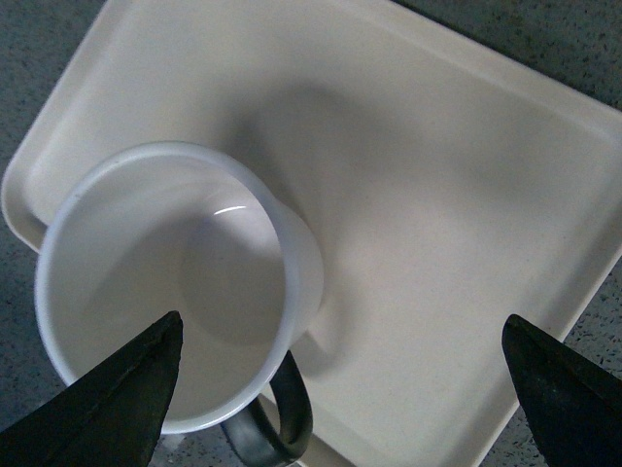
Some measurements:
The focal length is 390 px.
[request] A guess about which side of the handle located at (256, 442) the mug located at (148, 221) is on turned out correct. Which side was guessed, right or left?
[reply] left
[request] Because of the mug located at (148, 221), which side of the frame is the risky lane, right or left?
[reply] left
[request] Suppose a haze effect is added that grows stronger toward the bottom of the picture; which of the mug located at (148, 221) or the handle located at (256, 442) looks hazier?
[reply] the handle
